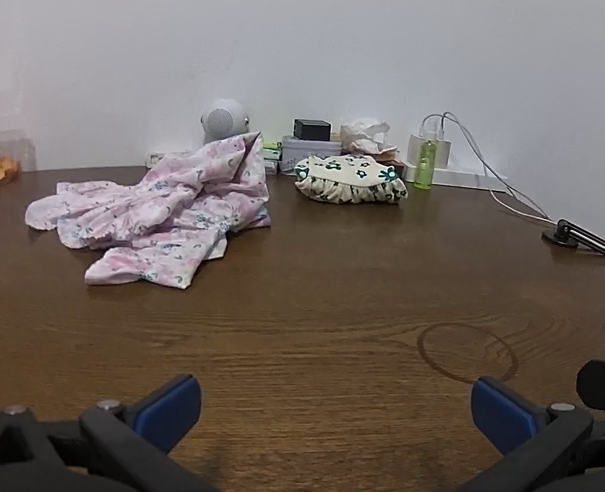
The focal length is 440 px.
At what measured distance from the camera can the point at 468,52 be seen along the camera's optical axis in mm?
762

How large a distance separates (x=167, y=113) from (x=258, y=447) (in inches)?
27.95

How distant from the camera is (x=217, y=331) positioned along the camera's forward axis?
31.2 centimetres

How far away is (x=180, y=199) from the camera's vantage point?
44.3 centimetres

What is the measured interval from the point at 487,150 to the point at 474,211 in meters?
0.265

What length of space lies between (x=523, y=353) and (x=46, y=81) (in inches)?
35.79

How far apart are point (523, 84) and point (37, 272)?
0.908 meters

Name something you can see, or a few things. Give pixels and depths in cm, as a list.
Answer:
- floral garment (163,211): 41.6 cm

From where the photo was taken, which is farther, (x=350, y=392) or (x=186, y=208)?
(x=186, y=208)

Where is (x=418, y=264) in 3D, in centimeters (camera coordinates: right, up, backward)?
(12.1, -1.9, -44.4)

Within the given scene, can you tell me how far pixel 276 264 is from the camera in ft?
1.384

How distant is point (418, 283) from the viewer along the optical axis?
0.404 meters

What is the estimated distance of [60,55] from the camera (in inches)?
27.84

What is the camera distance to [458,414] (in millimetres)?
239

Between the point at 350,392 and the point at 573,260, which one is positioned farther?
the point at 573,260

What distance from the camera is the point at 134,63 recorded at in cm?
73.3

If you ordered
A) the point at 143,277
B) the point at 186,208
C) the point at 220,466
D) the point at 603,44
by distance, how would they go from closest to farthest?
the point at 220,466 → the point at 143,277 → the point at 186,208 → the point at 603,44

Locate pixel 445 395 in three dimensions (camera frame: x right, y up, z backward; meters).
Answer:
(0.090, -0.095, -0.256)
